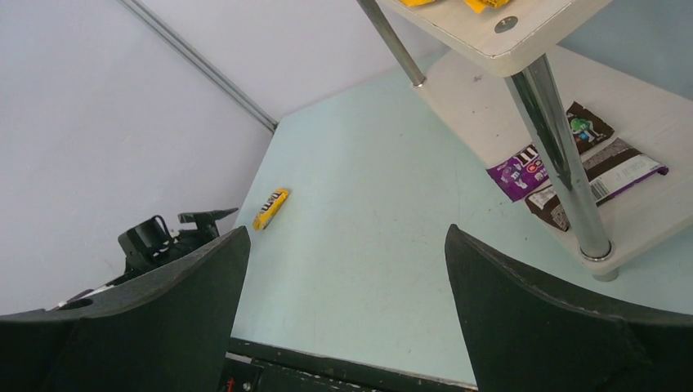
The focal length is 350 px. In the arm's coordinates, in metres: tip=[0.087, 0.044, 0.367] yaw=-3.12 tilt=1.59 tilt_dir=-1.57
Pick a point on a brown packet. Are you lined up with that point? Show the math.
Brown packet: at (619, 167)
Going straight down, the gripper lands at: (551, 389)
Gap right in the image ~ 0.150 m
Gap up in the image ~ 0.176 m
Image right, in the arm's axes = (cos(yaw), sin(yaw)) = (cos(-3.12), sin(-3.12)) = (-1.000, -0.022)
Image up, in the arm's axes = (-sin(yaw), cos(yaw)) = (0.022, -1.000)
Move = gap right * image right + gap up * image up = 0.150 * (-1.000, -0.022) + 0.176 * (0.022, -1.000) = (-0.146, -0.179) m
Goal = tip + move = (0.087, 0.044) + (-0.146, -0.179) = (-0.059, -0.135) m
Distance to move = sqrt((-0.146)**2 + (-0.179)**2) = 0.231 m
Lined up (within 0.02 m)? 0.231 >= 0.02, so no
